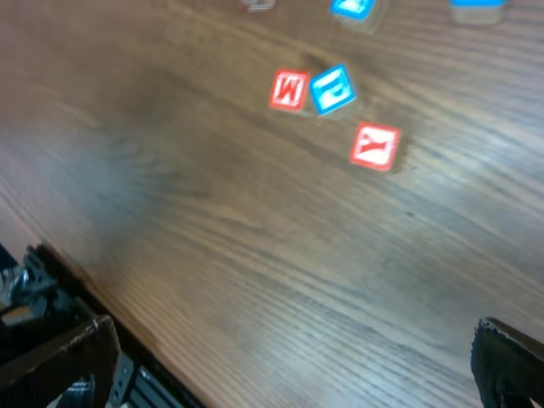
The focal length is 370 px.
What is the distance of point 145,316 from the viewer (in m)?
0.435

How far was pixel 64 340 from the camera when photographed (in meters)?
0.079

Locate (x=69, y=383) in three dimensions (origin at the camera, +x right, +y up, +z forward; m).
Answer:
(-0.042, -0.037, 0.079)

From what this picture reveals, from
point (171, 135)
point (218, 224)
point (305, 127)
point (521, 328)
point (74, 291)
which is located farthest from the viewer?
point (74, 291)

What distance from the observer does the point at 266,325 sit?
0.347 meters

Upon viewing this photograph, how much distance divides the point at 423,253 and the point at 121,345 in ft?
1.162

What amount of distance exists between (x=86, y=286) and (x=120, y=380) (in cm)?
13.4

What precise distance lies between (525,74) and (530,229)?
10.3 cm

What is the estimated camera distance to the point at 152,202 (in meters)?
0.420

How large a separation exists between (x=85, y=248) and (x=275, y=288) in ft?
0.946

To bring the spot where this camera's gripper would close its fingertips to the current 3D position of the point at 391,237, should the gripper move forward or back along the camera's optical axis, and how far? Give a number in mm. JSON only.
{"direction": "forward", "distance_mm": 187}

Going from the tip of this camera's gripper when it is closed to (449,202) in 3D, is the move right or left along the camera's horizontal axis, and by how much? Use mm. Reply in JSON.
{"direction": "right", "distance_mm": 124}

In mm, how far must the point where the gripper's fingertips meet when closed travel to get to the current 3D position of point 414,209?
207

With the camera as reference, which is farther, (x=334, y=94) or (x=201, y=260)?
(x=201, y=260)

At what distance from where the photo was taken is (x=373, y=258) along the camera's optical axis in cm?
29.0

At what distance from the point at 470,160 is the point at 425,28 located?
10.3 centimetres

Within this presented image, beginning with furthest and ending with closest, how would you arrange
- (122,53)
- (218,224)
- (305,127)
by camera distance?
(122,53) > (218,224) > (305,127)

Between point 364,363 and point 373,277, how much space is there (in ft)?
0.239

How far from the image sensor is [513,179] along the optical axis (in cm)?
23.7

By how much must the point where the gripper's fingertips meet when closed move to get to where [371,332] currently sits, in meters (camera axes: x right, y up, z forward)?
(0.076, -0.070, 0.199)

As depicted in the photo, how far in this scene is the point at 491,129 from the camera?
0.796 ft

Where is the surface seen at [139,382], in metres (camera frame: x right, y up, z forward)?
(-0.148, -0.201, 0.420)

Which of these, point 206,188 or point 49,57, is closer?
point 206,188

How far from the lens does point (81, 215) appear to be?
49.1cm

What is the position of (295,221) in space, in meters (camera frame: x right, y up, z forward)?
(0.021, -0.016, 0.326)

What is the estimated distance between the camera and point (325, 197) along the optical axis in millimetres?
310

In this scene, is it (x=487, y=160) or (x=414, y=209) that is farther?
(x=414, y=209)
